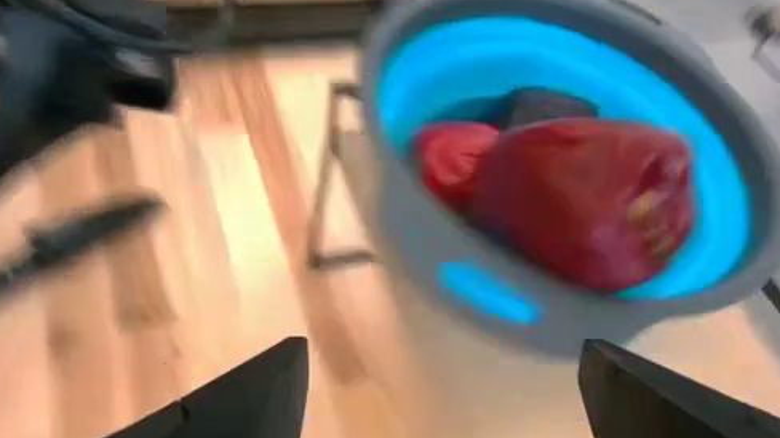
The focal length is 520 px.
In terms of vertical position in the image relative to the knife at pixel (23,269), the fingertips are further down.
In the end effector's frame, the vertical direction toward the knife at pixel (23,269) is down.
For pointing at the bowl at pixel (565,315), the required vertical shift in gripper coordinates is down.
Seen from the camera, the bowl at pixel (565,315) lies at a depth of 0.177 m.
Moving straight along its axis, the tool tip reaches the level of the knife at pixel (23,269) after 0.246 m.
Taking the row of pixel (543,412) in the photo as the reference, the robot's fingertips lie above it.
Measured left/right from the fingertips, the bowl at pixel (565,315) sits 0.047 m right.
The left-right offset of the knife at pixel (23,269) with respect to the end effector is 0.275 m left.
